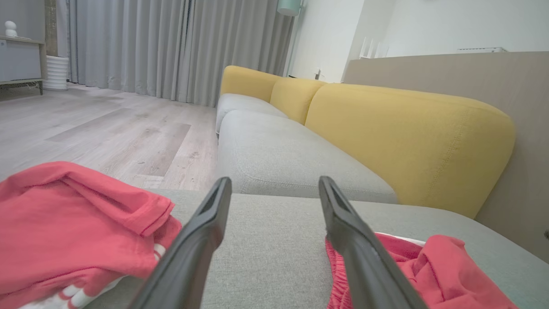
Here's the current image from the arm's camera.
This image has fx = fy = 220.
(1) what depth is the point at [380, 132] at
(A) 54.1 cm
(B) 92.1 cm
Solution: (B) 92.1 cm
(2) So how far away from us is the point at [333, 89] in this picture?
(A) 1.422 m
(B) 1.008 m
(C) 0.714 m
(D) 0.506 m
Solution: (A) 1.422 m
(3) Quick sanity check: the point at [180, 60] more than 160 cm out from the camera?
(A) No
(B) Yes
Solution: (B) Yes
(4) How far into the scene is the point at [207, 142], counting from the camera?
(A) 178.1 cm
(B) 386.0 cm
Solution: (A) 178.1 cm
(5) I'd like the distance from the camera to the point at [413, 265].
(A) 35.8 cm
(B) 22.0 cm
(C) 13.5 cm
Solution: (B) 22.0 cm
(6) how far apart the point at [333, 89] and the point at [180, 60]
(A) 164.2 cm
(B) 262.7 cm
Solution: (B) 262.7 cm
